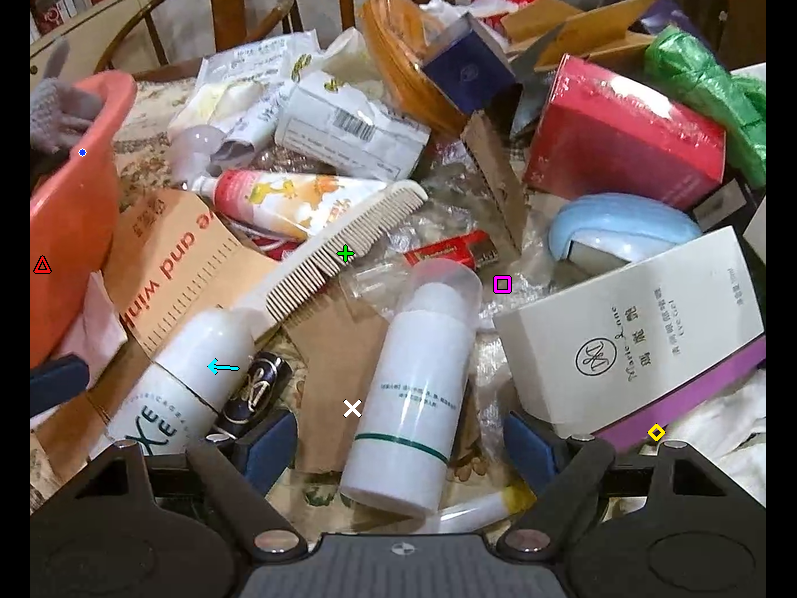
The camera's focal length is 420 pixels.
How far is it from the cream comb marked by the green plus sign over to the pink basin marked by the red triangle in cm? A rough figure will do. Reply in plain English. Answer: Best guess: 16 cm.
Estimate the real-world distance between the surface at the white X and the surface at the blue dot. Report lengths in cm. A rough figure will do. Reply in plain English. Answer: Best guess: 18 cm.
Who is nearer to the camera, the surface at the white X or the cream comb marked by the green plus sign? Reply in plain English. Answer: The surface at the white X is closest.
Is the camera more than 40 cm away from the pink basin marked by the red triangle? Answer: nope
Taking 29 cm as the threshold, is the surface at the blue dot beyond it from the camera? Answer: nope
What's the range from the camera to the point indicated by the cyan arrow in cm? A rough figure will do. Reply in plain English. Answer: 16 cm or so.
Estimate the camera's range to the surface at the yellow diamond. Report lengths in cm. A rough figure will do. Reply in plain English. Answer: It's roughly 14 cm from the lens.
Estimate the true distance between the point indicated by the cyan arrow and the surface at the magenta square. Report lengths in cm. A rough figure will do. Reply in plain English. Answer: About 14 cm apart.
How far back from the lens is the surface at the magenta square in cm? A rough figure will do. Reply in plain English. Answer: I'd estimate 21 cm.
